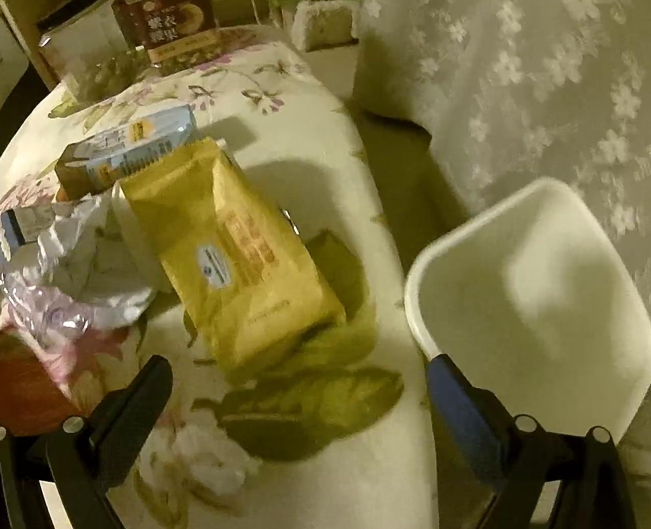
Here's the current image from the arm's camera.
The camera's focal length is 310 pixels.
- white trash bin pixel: (536, 296)
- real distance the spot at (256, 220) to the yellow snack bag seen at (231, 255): 2.3 centimetres.
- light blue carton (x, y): (134, 148)
